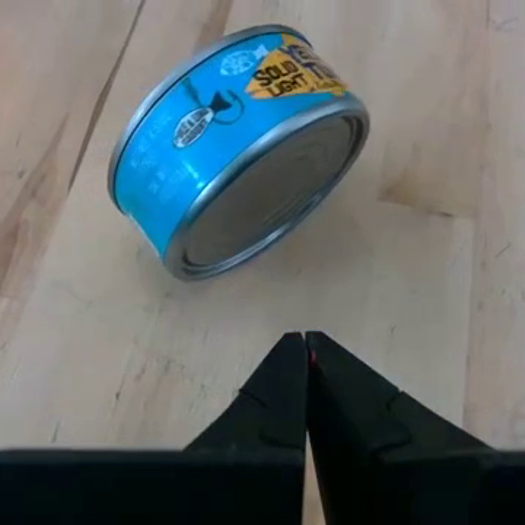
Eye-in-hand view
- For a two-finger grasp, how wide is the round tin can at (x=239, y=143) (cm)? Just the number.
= 7.1
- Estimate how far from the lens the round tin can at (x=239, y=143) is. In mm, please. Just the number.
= 119
